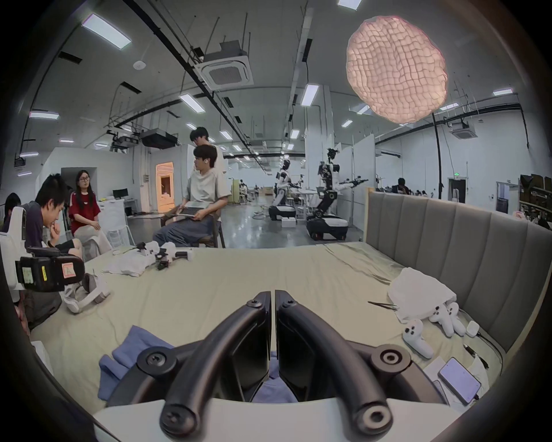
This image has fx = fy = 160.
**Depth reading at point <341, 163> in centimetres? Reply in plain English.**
It's 368 cm away.

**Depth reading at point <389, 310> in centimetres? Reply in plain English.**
It's 40 cm away.

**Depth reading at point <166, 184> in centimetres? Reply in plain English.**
It's 629 cm away.

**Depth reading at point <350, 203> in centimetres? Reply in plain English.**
It's 342 cm away.

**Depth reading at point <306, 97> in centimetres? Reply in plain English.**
It's 361 cm away.

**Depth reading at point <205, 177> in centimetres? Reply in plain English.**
It's 147 cm away.

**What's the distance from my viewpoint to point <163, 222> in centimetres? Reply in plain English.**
The depth is 137 cm.

